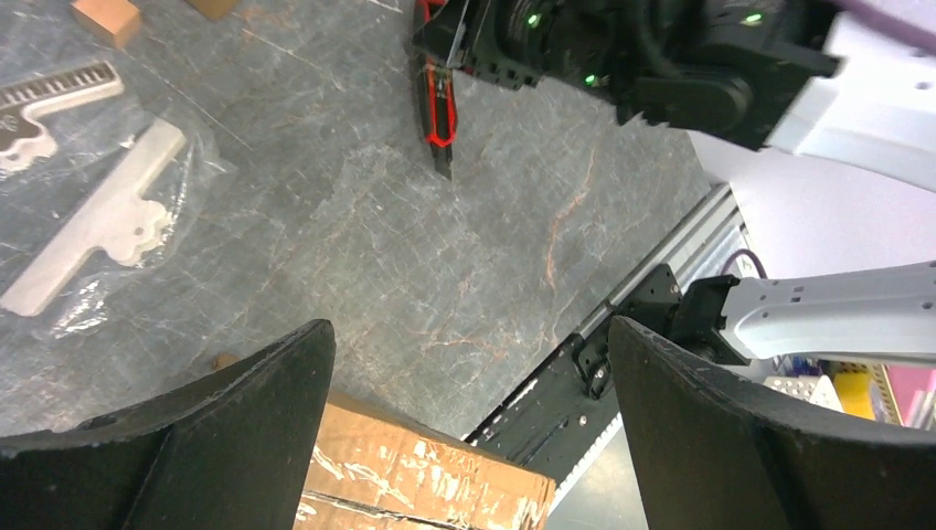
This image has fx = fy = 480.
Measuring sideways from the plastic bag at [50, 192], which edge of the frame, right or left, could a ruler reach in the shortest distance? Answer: Left
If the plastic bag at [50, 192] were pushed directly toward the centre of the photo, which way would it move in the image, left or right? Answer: Right
